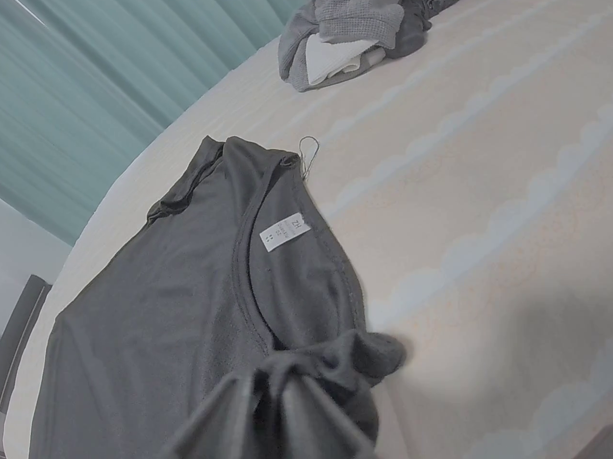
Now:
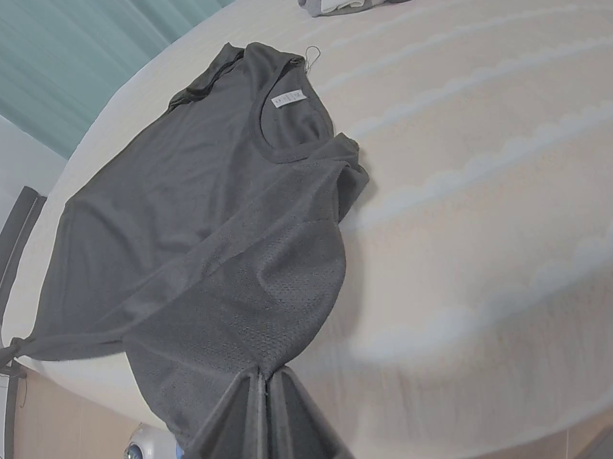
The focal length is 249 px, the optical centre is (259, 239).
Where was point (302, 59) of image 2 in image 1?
[297, 157]
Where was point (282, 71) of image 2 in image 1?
[272, 178]
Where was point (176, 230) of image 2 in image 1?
[151, 431]
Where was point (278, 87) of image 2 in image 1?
[269, 205]
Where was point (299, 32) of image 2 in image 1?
[286, 115]
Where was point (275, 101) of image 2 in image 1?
[265, 238]
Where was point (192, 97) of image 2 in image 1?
[169, 211]
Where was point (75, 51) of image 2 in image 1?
[73, 141]
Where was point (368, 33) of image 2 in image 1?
[379, 107]
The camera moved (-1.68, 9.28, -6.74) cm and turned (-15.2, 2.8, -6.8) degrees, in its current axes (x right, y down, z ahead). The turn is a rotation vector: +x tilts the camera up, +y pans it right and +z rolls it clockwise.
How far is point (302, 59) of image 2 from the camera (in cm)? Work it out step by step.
Match in image 1: (297, 157)
Lens distortion: too large to triangulate
Estimated depth ≈ 25.7 cm
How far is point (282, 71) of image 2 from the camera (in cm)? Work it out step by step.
Match in image 1: (272, 178)
Lens distortion: too large to triangulate
Estimated depth ≈ 25.8 cm
